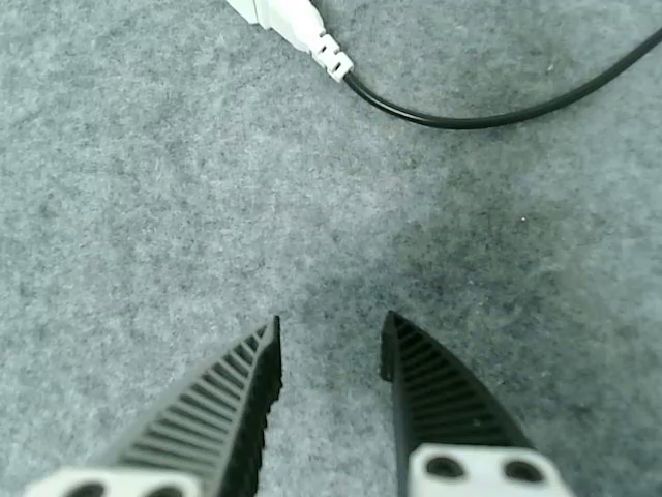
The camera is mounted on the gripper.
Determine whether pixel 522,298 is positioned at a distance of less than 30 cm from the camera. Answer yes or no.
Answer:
yes
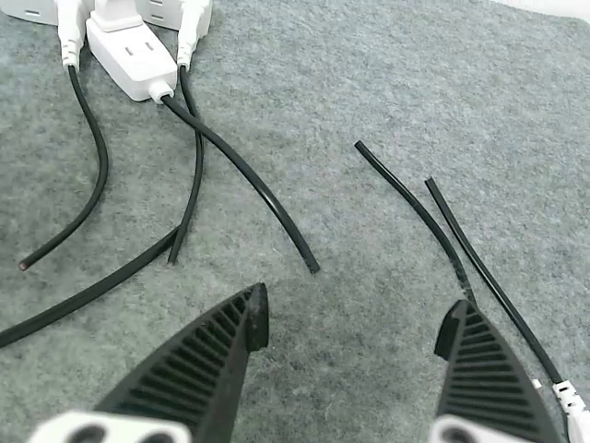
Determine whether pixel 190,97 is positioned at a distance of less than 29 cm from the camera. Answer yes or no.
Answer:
yes
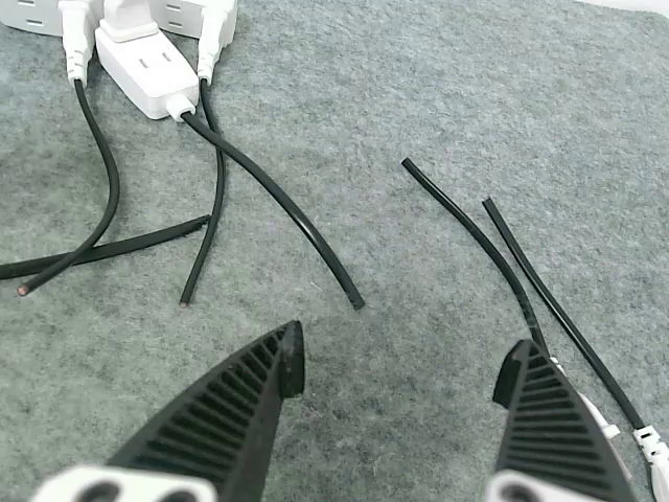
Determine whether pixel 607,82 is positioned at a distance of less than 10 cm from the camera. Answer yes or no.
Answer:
no
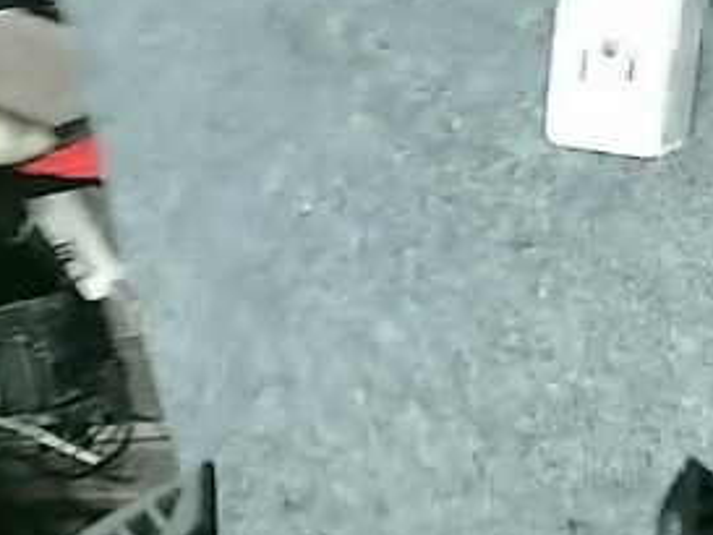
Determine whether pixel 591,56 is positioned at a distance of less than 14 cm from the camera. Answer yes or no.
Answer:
no
